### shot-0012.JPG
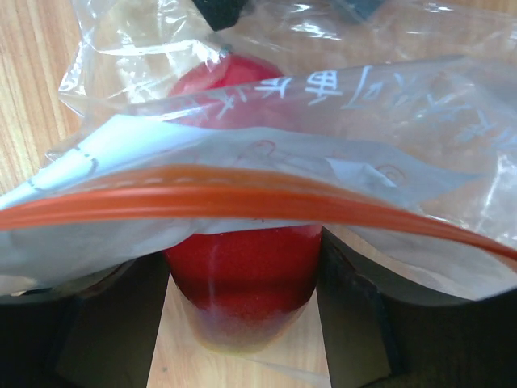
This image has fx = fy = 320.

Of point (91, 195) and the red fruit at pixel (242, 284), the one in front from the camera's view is point (91, 195).
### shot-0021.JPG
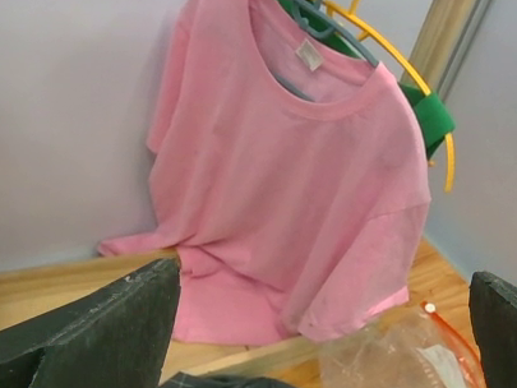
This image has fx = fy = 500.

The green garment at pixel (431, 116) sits 49 centimetres from the camera.
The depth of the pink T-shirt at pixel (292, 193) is 63 centimetres.
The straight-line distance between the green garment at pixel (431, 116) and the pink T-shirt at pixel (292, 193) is 21 centimetres.
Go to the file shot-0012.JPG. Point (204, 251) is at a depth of 10 centimetres.
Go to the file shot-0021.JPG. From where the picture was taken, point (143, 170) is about 81 centimetres away.
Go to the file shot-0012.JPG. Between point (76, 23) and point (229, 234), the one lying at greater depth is point (76, 23).
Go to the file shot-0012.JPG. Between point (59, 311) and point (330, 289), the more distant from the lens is point (330, 289).
